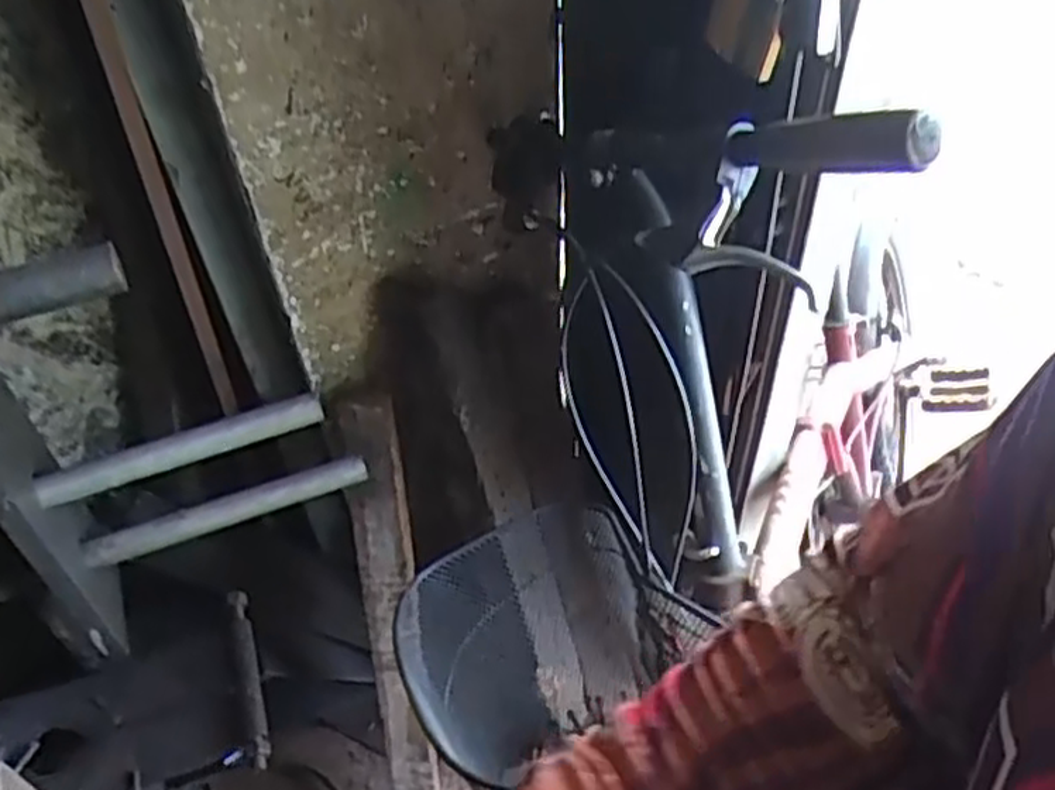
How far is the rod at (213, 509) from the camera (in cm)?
85.5
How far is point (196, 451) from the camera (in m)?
0.771
